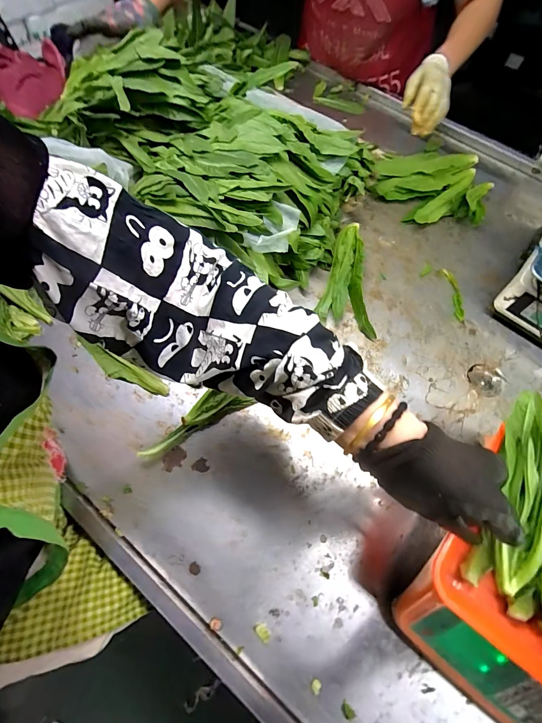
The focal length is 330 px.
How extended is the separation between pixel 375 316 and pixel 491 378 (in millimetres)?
216

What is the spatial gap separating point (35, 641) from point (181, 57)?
2.790 feet

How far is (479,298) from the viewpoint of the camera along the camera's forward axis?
1.964 ft

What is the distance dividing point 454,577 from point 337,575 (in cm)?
14.9

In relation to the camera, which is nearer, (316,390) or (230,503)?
(316,390)

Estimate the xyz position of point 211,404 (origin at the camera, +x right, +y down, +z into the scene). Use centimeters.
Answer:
(-9.0, 6.6, 48.9)

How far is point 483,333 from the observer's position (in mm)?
576

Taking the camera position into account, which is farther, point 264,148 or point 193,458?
point 264,148

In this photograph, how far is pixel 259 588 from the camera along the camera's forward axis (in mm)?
416

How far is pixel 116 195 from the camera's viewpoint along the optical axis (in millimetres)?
224

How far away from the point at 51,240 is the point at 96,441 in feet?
1.179

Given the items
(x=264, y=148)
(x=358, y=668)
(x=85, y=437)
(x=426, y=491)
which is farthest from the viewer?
(x=264, y=148)

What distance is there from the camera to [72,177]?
209 millimetres

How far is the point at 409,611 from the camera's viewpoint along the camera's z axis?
375 mm

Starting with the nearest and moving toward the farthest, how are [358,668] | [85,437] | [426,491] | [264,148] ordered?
[426,491] → [358,668] → [85,437] → [264,148]

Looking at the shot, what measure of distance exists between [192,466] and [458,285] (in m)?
0.568

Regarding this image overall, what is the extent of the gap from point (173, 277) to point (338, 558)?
40.8 centimetres

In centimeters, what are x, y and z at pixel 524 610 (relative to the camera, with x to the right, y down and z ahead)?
(23.9, 23.5, 30.3)

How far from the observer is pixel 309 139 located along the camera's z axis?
0.578 meters

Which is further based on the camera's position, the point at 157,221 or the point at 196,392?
the point at 196,392

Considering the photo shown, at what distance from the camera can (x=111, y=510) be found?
0.445 metres

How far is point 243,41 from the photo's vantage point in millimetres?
808

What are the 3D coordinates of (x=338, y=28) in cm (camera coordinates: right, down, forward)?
(14.8, -72.6, 72.1)
